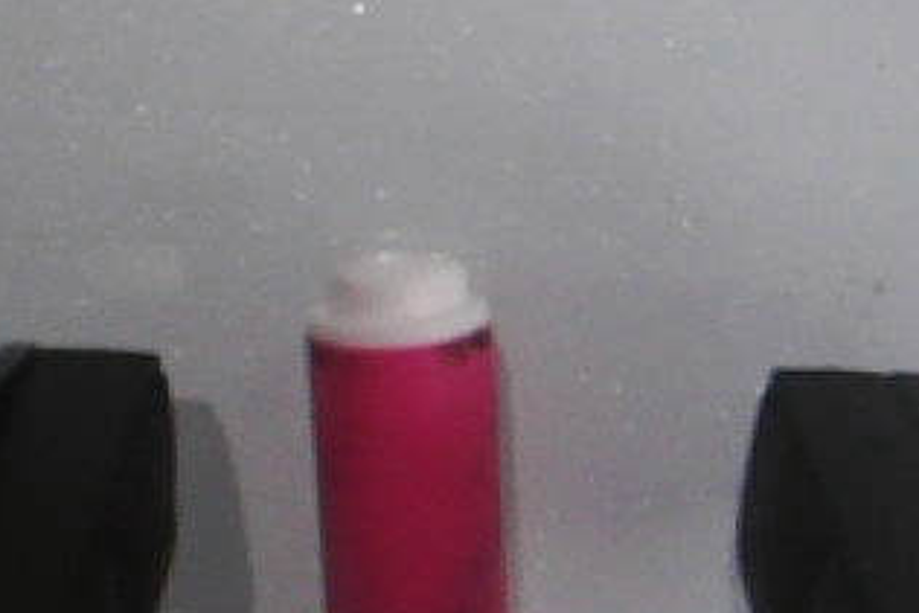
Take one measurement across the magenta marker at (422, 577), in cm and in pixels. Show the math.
Physical size: about 1.5 cm
Edges: (327, 582), (507, 573)
Size in pixels = sqrt((507 - 327)^2 + (582 - 573)^2) = 180 px
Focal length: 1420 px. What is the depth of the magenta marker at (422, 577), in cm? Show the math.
Distance = focal length * physical size / size in pixels = 1420 * 1.5 / 180 = 11.8 cm
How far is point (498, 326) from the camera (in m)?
0.127
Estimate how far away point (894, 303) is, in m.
0.126
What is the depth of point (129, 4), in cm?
12.6
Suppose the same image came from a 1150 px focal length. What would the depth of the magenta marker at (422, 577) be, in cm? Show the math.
Distance = focal length * physical size / size in pixels = 1150 * 1.5 / 180 = 9.6 cm
